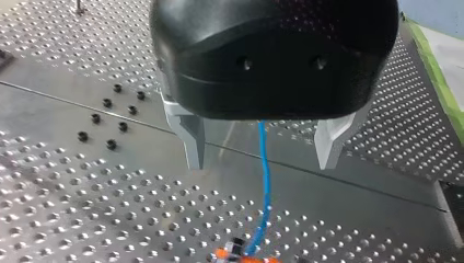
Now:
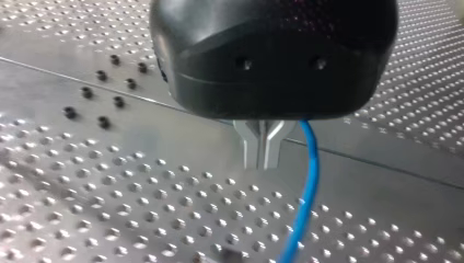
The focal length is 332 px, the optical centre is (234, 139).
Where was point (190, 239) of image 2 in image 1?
[183, 238]
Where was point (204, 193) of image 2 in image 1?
[193, 202]
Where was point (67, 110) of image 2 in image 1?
[81, 133]
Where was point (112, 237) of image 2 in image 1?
[124, 237]
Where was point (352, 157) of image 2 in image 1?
[310, 171]
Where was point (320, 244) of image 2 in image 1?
[282, 240]
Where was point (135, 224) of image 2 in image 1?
[140, 227]
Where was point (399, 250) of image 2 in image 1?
[341, 244]
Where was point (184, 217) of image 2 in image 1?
[178, 221]
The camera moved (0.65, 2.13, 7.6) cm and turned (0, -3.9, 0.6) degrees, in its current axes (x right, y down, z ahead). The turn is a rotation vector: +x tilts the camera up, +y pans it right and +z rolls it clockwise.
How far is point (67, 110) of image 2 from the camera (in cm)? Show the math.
In image 1: (81, 133)
Lens distortion: small
Corrected for the turn = (81, 133) rotated by (0, 3.9, -0.6) degrees = (108, 135)
Shift in x = 108 − 67 = 41 px
Pixels from centre = 108 − 234 = -126 px
Depth = (focal length × move right − pixels from centre × move ahead) / shift = (332 × 0.65 − (-126) × 7.6) / 41 = (215.8 − (-957.6)) / 41 = 1173.4 / 41 = 28.6 cm
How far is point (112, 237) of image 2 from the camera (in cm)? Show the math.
In image 1: (124, 237)
Lens distortion: small
Corrected for the turn = (124, 237) rotated by (0, 3.9, -0.6) degrees = (150, 236)
Shift in x = 150 − 112 = 38 px
Pixels from centre = 150 − 234 = -84 px
Depth = (focal length × move right − pixels from centre × move ahead) / shift = (332 × 0.65 − (-84) × 7.6) / 38 = (215.8 − (-638.4)) / 38 = 854.2 / 38 = 22.5 cm
